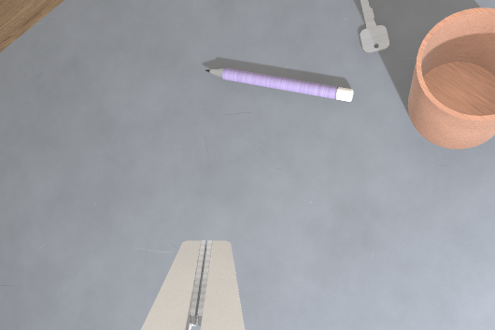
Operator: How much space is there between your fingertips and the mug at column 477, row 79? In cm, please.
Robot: 28.3 cm
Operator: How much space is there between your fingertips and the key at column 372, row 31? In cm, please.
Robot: 28.4 cm
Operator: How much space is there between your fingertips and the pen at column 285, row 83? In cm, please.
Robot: 24.9 cm
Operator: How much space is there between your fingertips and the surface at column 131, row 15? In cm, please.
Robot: 35.2 cm
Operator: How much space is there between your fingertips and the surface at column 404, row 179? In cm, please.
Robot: 24.0 cm
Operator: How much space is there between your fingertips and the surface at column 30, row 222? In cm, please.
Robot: 34.2 cm
